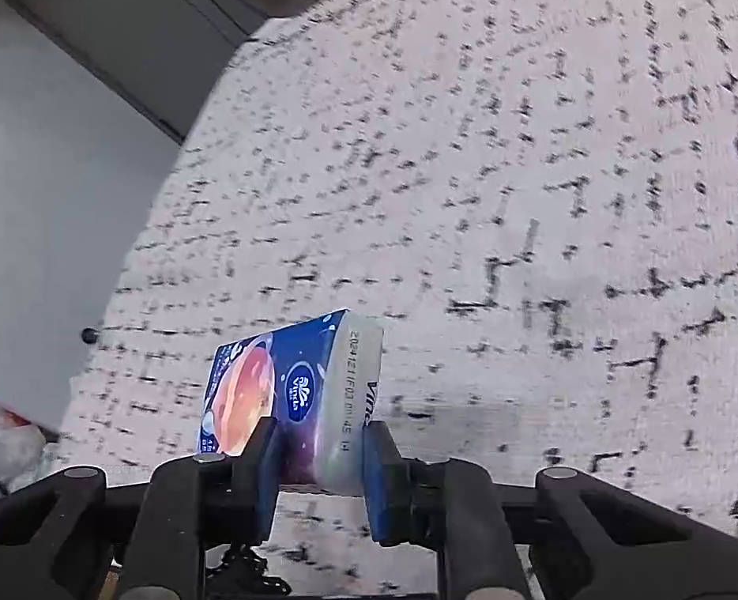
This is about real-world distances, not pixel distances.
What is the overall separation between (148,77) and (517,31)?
4.542 feet

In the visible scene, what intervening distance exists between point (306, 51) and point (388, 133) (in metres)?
0.214

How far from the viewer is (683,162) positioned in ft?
0.731

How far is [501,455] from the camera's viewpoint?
8.63 inches

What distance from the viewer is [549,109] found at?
0.976 ft

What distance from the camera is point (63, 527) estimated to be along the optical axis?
68 millimetres

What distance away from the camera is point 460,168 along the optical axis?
31.8 cm

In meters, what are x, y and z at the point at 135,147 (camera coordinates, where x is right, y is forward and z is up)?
(-0.671, 1.572, 0.443)

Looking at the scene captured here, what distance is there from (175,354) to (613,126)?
0.334m

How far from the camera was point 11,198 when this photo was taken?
1.266 m

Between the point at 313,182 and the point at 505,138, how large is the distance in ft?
0.508

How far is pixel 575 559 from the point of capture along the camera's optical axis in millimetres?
70

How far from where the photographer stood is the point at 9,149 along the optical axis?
1.262 metres

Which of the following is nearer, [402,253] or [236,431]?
[236,431]

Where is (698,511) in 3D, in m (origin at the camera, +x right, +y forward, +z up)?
(0.105, 0.157, -0.066)

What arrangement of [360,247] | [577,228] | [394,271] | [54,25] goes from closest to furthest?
[577,228] < [394,271] < [360,247] < [54,25]

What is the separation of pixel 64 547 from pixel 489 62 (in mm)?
361

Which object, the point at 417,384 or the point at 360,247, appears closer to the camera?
the point at 417,384

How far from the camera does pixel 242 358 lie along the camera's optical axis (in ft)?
0.565

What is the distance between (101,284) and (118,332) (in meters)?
1.096

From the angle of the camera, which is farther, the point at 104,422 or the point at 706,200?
the point at 104,422

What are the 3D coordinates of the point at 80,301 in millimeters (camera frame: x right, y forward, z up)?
(-751, 1408, -6)

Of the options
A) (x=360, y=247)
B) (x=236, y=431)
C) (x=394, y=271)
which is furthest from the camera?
(x=360, y=247)
